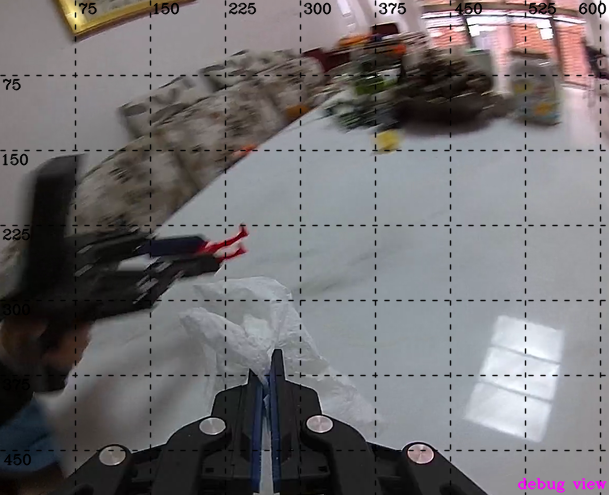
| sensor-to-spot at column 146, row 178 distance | 138.9 centimetres |
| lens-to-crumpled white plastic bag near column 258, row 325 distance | 13.7 centimetres |
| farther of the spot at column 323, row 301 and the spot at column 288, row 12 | The spot at column 288, row 12 |
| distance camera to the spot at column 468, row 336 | 21.8 centimetres |
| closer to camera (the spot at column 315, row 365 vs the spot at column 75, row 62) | The spot at column 315, row 365 |
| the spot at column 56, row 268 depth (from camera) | 16.6 centimetres |
